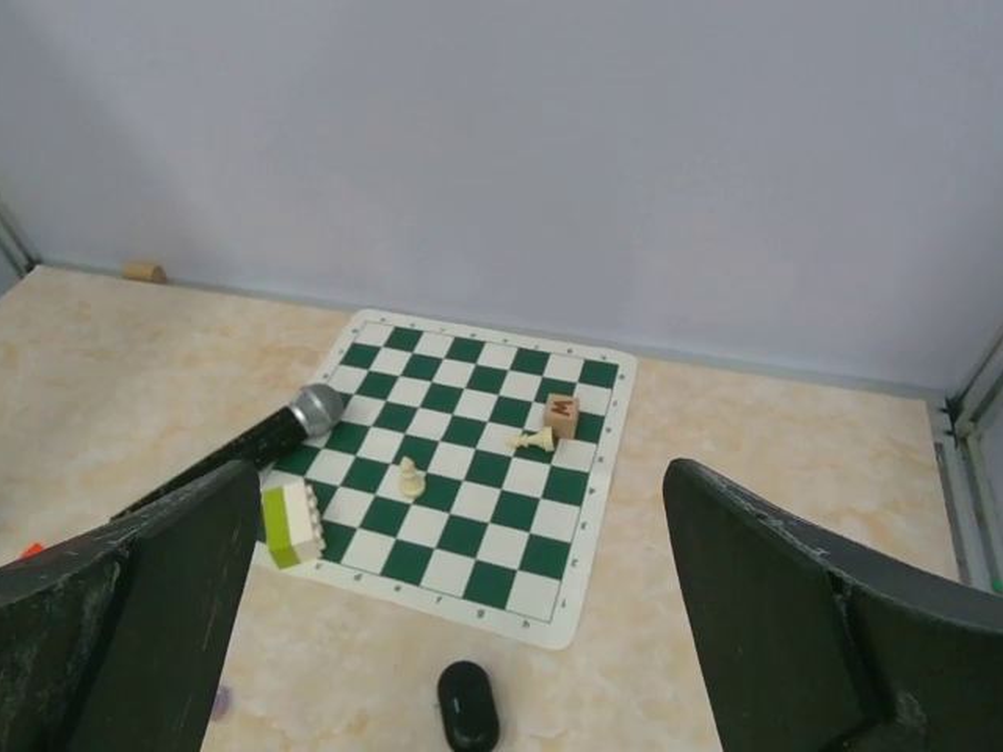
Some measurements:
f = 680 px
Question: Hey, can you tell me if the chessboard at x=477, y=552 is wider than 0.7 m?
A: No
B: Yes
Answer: A: No

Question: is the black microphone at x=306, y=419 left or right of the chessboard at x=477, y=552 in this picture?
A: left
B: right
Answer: A: left

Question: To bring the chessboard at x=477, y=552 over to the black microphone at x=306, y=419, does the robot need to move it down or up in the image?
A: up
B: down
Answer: A: up

